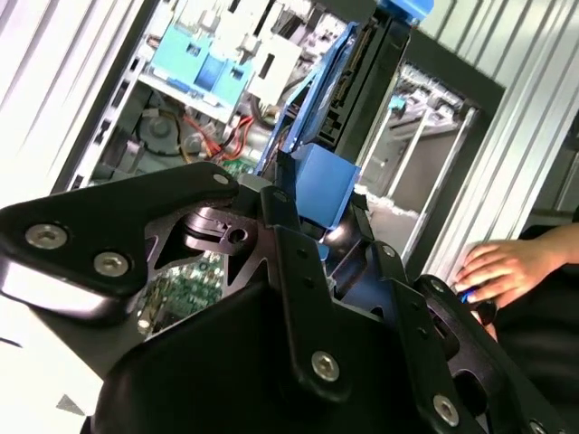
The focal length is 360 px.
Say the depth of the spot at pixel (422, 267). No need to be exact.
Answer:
approximately 38 centimeters
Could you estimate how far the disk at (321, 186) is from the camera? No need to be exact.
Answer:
approximately 14 centimeters
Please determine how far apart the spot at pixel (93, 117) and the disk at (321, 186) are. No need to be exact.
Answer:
approximately 26 centimeters
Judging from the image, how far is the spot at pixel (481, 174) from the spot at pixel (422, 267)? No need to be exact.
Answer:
approximately 30 centimeters
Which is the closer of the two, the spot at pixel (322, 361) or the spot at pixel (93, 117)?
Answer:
the spot at pixel (322, 361)
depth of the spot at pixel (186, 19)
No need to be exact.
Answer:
approximately 32 centimeters
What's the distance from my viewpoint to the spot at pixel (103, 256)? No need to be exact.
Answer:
approximately 7 centimeters
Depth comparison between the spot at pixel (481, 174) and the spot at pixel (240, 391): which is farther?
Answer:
the spot at pixel (481, 174)
